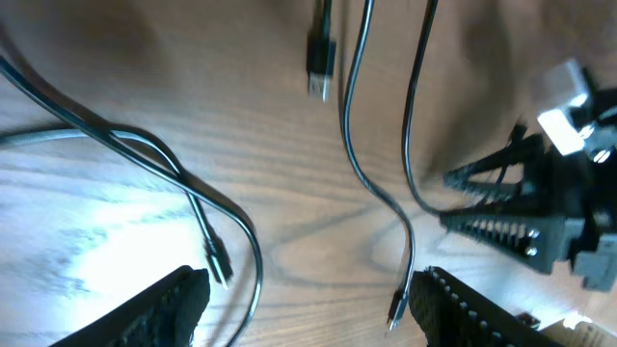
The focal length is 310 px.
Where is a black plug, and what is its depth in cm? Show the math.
Position in the image: (322, 46)
Opposite edges: (308, 49), (335, 51)
Size in pixels = sqrt((335 - 308)^2 + (51 - 49)^2) = 27 px
Physical size ≈ 1.6 cm
Distance = focal length * physical size / size in pixels = 310 * 1.6 / 27 = 18.4 cm
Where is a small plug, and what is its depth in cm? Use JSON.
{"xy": [217, 255], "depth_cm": 19.0}
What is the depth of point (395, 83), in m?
0.22
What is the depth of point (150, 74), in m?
0.14
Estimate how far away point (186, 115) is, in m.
0.16
